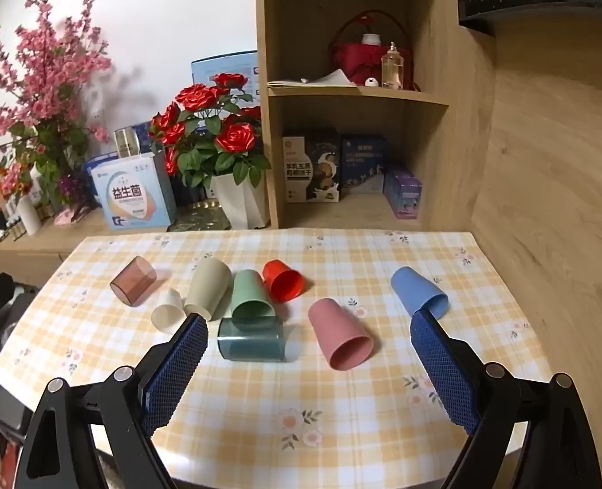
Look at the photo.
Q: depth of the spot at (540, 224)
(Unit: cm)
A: Maybe 38.8 centimeters.
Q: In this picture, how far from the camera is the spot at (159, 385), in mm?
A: That's 68 millimeters.
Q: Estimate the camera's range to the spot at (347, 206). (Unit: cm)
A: 88.0 centimeters.
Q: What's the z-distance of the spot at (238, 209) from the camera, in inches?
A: Roughly 28.1 inches.
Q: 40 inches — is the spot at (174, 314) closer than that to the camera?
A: Yes
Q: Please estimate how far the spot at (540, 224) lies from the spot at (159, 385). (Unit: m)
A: Looks like 0.614 meters.
